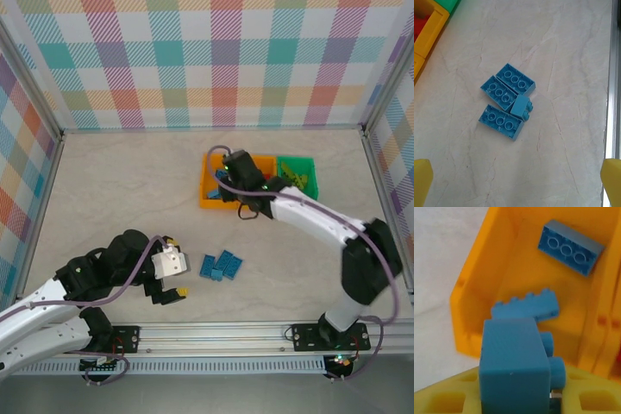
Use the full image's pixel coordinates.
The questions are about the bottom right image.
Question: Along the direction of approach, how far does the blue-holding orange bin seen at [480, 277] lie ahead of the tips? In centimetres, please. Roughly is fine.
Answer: Looks like 13 centimetres.

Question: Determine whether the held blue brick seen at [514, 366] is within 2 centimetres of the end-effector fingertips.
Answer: no

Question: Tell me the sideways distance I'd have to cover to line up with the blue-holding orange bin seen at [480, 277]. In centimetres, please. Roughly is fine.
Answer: It's 4 centimetres to the left.

